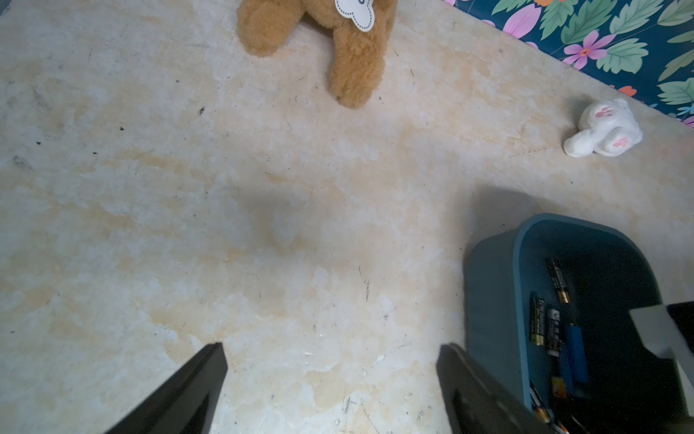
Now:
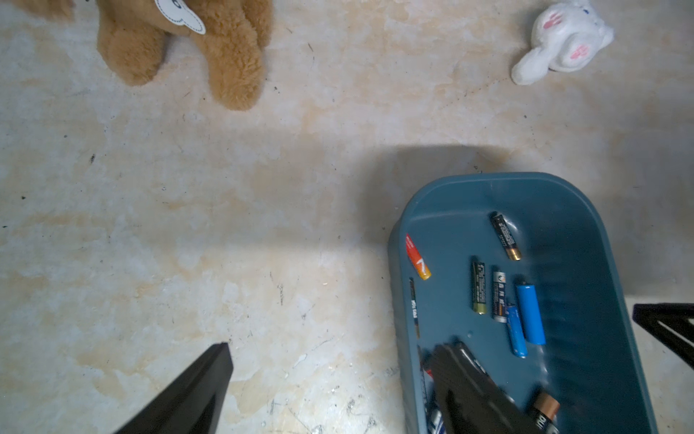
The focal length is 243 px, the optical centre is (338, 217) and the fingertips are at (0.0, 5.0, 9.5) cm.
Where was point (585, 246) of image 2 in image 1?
[637, 300]
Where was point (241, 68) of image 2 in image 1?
[371, 72]
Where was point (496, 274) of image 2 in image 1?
[552, 311]
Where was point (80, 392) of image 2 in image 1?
[148, 353]
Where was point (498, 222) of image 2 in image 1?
[554, 266]
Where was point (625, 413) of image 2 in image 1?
out of view
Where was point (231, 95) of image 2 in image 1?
[354, 92]
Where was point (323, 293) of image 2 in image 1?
[404, 298]
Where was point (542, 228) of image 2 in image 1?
[592, 279]
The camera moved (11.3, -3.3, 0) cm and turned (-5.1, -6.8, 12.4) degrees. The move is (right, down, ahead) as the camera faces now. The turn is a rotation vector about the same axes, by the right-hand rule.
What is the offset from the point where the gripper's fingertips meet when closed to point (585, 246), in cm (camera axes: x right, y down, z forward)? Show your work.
Same point in image 1: (637, 300)
Lens distortion: small
With the camera's turn undone = (637, 300) rotated by (5.1, 6.8, -12.4) degrees = (727, 210)
Parallax in x = 727 − 585 = 142 px
Pixels from centre = 727 − 338 = 389 px
Depth = (focal length × move right − pixels from centre × move ahead) / parallax = (243 × 11.3 − 389 × 0) / 142 = (2745.9 − 0) / 142 = 2745.9 / 142 = 19.3 cm
Right of the camera ≈ 19.7 cm
Down from the camera ≈ 2.1 cm
Offset = (right, down, depth) − fingertips = (19.7, 2.1, 19.3) − (0.0, 5.0, 9.5) = (19.7, -2.9, 9.8) cm
Would closing now pinch that exact spot? no
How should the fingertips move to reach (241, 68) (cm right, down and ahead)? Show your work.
Same point in image 1: (371, 72)
Lens distortion: small
With the camera's turn undone = (371, 72) rotated by (5.1, 6.8, -12.4) degrees = (366, 31)
Parallax in x = 366 − 241 = 125 px
Pixels from centre = 366 − 338 = 28 px
Depth = (focal length × move right − pixels from centre × move ahead) / parallax = (243 × 11.3 − 28 × 0) / 125 = (2745.9 − 0) / 125 = 2745.9 / 125 = 22.0 cm
Right of the camera ≈ -8.7 cm
Down from the camera ≈ -12.6 cm
Offset = (right, down, depth) − fingertips = (-8.7, -12.6, 22.0) − (0.0, 5.0, 9.5) = (-8.7, -17.6, 12.5) cm
Would closing now pinch that exact spot? no
